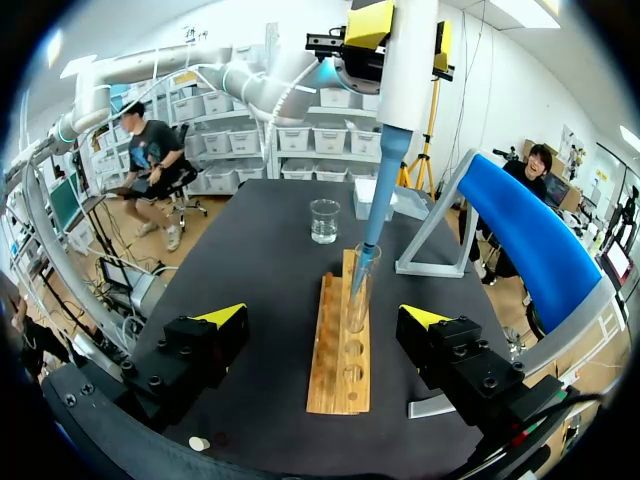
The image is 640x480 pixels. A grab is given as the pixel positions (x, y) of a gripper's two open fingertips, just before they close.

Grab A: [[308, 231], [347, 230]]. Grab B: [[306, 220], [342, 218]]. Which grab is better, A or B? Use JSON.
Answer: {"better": "B", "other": "slips"}

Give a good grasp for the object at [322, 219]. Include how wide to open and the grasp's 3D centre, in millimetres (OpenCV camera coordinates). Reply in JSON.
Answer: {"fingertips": [[305, 217], [343, 218]], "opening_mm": 84, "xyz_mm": [1, -33, 466]}

